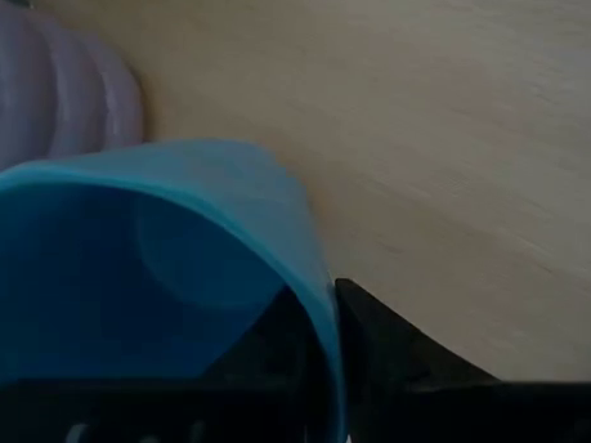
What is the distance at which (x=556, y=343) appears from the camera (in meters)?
0.132

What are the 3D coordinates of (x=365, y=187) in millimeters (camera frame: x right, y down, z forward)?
(26, -13, 155)

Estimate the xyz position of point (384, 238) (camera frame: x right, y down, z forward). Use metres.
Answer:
(0.032, 0.006, 0.151)

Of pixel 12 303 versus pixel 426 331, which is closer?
pixel 12 303

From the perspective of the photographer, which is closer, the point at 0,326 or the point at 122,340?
the point at 0,326

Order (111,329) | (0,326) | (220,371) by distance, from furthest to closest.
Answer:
(111,329) → (0,326) → (220,371)

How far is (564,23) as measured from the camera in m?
0.134

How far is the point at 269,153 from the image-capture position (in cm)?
16.7

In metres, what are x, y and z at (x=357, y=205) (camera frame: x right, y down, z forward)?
(0.023, -0.006, 0.155)

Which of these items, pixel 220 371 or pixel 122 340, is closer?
pixel 220 371

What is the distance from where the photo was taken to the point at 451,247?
0.144 meters

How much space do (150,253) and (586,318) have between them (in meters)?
0.142

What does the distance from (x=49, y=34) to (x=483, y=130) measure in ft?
0.520

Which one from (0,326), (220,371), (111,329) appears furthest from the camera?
(111,329)

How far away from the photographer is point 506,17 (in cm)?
14.0

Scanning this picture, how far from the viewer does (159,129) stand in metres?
0.187

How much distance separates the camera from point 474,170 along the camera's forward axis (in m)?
0.142

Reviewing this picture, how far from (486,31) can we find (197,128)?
11.6 cm

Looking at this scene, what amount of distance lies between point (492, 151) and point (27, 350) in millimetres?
154

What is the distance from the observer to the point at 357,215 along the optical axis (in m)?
0.155

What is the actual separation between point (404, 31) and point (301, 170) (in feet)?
0.205

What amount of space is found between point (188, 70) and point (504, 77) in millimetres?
126

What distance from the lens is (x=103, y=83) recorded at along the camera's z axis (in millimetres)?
171
